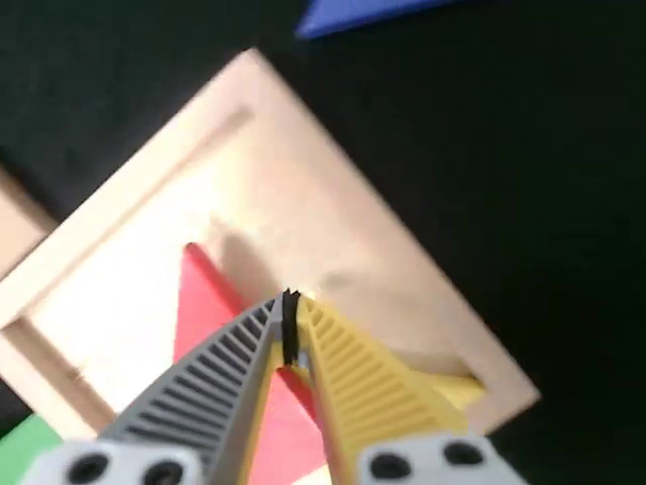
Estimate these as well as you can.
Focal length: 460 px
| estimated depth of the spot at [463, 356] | 13 centimetres. |
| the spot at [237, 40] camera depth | 12 centimetres. |
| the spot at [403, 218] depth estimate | 12 centimetres. |
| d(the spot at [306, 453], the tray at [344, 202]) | 7 centimetres. |
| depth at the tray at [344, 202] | 12 centimetres. |
